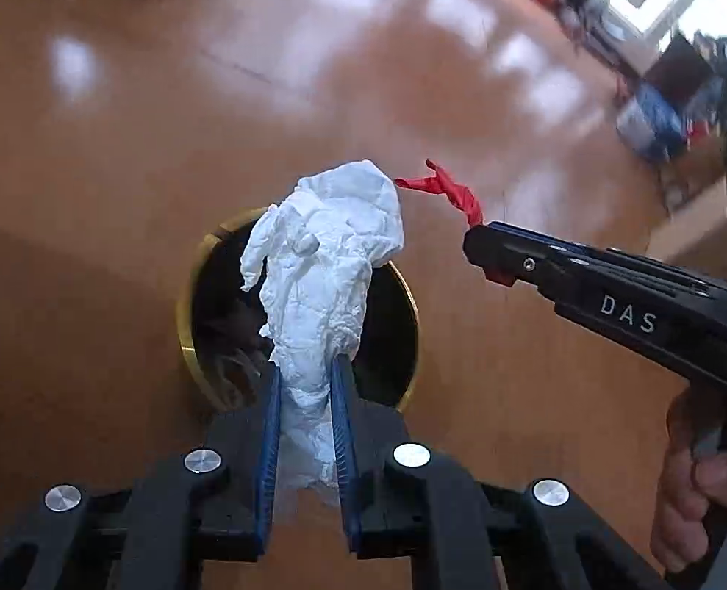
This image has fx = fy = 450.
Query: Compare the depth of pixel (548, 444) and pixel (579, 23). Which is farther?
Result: Pixel (579, 23)
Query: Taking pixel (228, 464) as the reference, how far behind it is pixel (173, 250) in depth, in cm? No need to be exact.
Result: 58 centimeters
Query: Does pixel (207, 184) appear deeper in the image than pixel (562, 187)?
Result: No
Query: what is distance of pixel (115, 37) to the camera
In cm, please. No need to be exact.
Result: 78 centimeters
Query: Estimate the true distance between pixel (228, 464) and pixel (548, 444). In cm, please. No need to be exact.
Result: 92 centimeters
